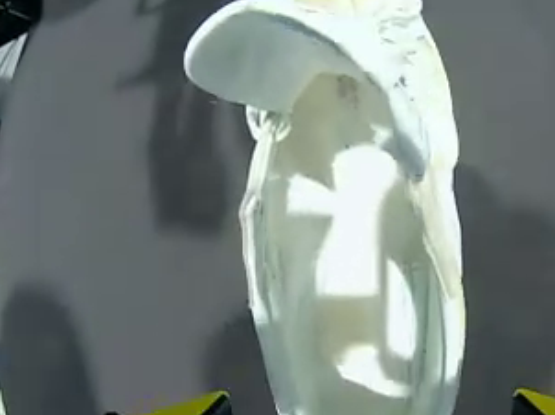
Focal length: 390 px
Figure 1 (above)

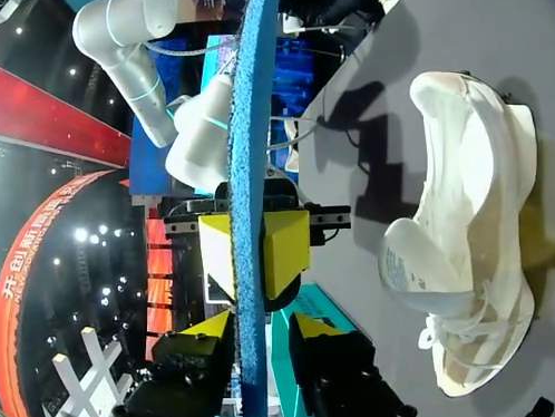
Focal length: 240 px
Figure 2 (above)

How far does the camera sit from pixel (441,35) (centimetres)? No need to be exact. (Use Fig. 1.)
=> 23 centimetres
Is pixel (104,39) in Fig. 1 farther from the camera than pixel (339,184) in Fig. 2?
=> no
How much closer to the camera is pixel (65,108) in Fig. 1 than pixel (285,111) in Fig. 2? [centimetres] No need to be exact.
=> 209 centimetres
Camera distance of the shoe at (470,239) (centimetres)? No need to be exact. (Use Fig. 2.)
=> 10 centimetres
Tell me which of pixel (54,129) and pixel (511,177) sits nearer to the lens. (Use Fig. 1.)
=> pixel (511,177)
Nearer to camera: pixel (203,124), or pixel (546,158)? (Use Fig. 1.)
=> pixel (546,158)
